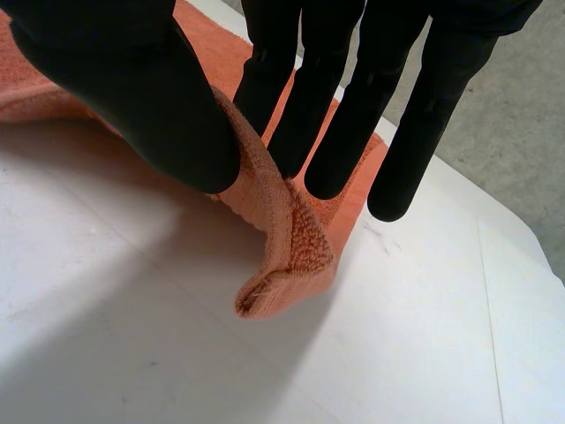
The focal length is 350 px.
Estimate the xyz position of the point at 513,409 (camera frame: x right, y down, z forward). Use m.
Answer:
(0.137, 0.117, 0.201)

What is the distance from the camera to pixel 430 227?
33.6cm

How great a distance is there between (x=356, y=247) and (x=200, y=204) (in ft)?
0.370

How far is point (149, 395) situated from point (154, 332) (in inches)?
0.88

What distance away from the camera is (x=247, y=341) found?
0.147m

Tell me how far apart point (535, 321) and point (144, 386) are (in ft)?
1.091

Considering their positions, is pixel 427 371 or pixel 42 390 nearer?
pixel 42 390

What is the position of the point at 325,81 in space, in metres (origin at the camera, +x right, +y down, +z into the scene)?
(0.018, -0.049, 0.133)

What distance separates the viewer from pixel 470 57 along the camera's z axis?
0.101 m

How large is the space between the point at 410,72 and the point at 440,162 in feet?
0.503

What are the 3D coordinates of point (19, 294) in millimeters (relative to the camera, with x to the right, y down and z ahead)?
(-89, 29, 118)

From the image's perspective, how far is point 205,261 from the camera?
166 mm

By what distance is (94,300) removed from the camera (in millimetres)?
128

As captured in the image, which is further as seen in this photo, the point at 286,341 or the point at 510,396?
the point at 510,396

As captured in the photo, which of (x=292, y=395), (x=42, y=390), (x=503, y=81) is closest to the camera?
(x=42, y=390)

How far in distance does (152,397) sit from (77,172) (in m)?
0.111

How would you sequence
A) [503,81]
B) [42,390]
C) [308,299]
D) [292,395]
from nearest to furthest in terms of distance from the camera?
[42,390], [292,395], [308,299], [503,81]

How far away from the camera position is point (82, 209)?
0.507 ft

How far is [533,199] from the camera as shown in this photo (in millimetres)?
560

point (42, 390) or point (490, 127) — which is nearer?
point (42, 390)

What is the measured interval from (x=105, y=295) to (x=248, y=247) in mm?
77

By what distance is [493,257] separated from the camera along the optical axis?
14.43 inches

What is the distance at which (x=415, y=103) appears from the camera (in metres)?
0.118
